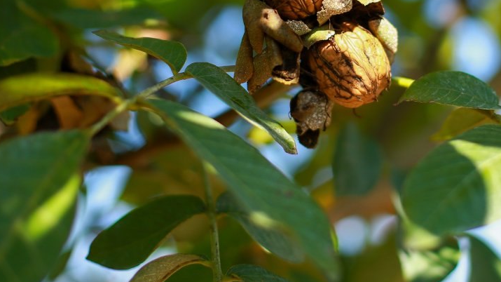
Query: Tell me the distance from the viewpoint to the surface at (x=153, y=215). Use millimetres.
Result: About 466 millimetres.
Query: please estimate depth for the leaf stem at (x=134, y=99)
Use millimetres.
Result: About 377 millimetres.
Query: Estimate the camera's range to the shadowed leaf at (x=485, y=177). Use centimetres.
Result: About 35.6 centimetres.
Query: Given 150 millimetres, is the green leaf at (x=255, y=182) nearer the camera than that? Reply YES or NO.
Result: NO.
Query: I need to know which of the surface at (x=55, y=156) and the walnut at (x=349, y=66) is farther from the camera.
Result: The walnut at (x=349, y=66).
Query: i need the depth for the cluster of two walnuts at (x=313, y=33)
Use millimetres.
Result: About 441 millimetres.
